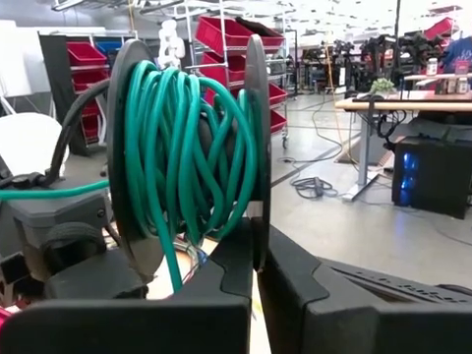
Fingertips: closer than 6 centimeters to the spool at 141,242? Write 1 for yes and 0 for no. 1
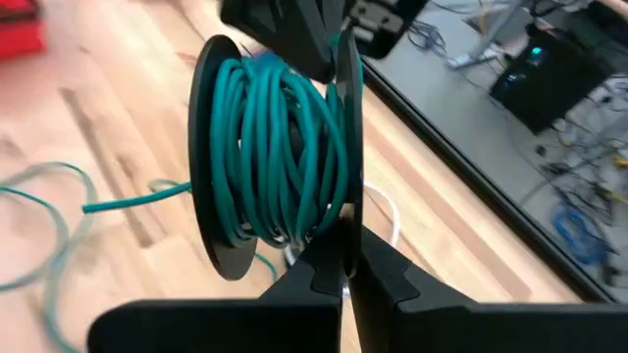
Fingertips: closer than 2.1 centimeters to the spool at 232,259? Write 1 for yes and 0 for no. 0
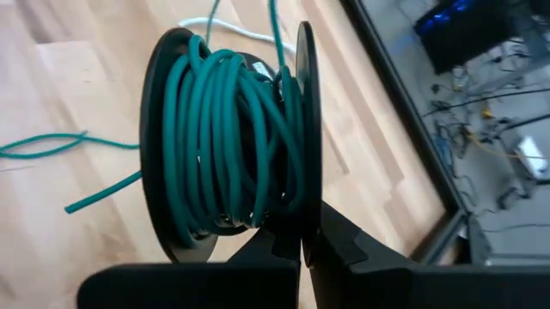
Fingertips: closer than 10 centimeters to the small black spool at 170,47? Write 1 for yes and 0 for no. 1
